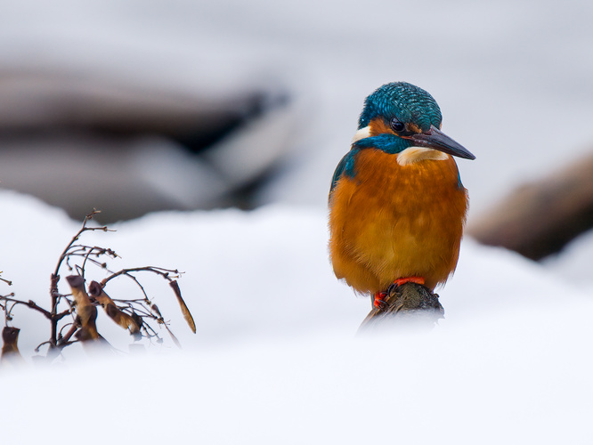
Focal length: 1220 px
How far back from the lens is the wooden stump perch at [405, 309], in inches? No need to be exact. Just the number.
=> 27
